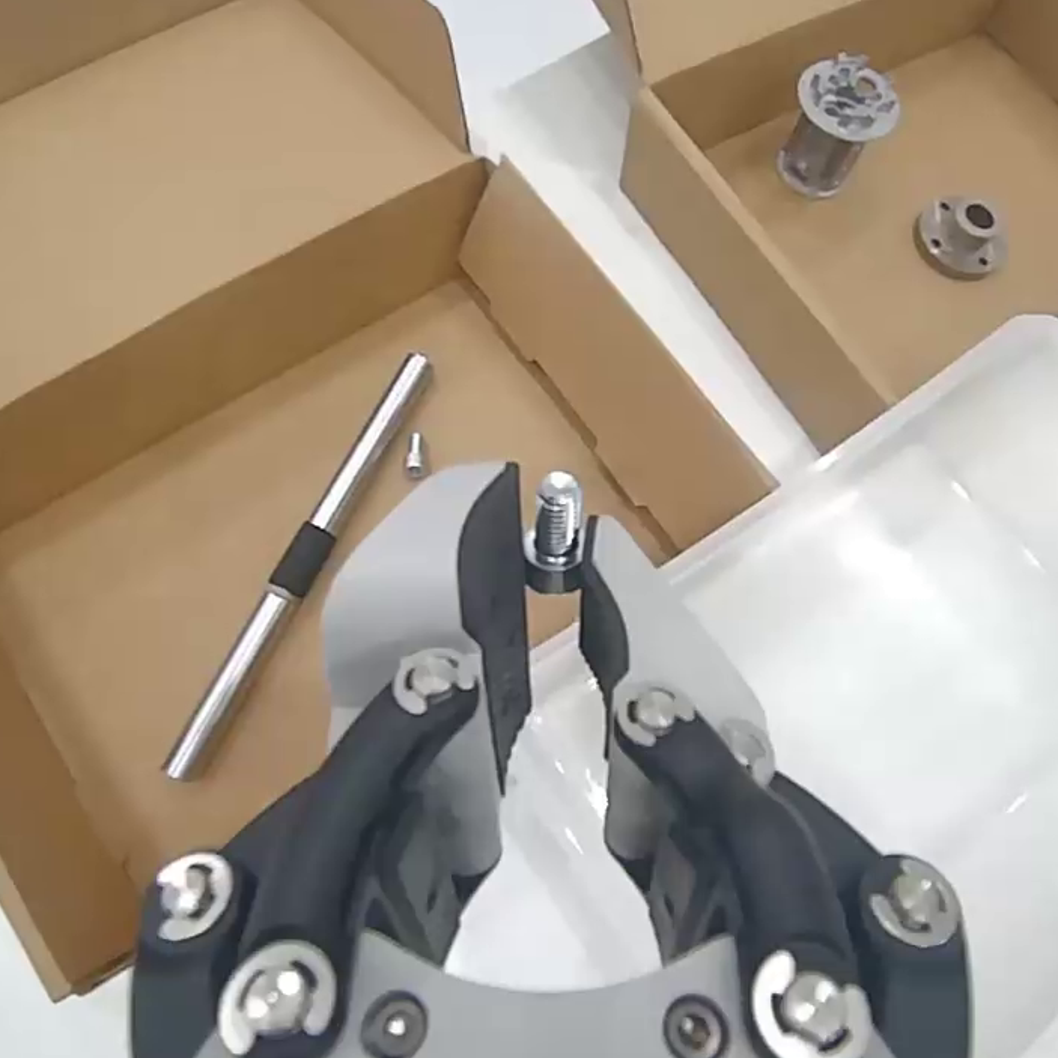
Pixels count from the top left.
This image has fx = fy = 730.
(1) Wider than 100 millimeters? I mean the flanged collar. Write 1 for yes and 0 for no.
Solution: 0
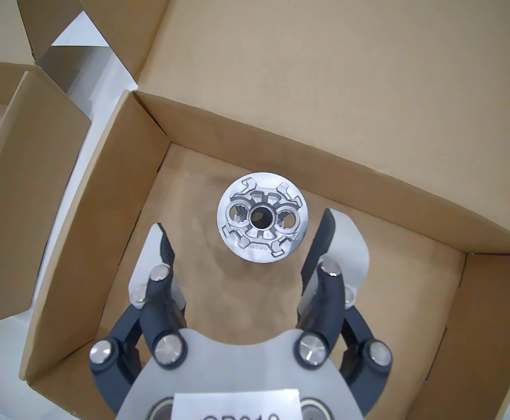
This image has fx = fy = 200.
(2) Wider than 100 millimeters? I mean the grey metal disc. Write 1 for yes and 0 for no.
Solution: 0
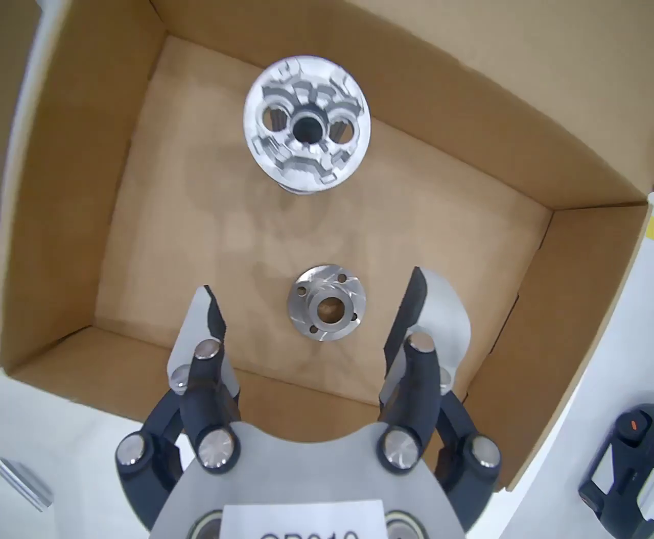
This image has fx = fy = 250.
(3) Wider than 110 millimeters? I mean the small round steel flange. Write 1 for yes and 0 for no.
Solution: 0
